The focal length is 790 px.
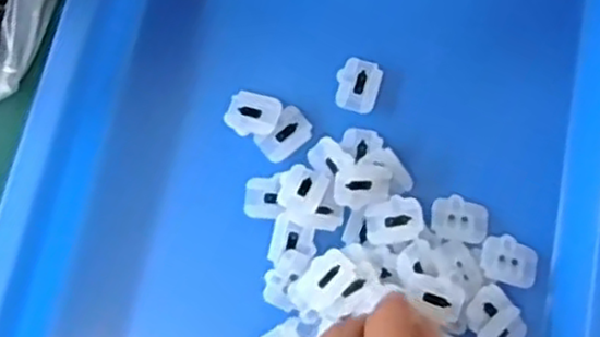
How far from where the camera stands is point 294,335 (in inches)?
11.66

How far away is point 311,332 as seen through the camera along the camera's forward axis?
0.30 m

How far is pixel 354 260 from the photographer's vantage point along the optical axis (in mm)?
292

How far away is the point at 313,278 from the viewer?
0.29m

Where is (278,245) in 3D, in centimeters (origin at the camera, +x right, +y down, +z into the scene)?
(-0.7, 2.9, 30.8)

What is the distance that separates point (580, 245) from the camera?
0.31 meters

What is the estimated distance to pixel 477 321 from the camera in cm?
28.9

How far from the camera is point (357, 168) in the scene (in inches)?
11.81

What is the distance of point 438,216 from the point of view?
30.4 centimetres

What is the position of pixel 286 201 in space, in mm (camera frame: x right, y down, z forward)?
(-5, 12, 301)

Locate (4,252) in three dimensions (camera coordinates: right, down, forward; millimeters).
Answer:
(-109, 30, 310)

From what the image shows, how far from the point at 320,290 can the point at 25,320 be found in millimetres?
110

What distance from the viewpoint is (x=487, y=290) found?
0.29 m
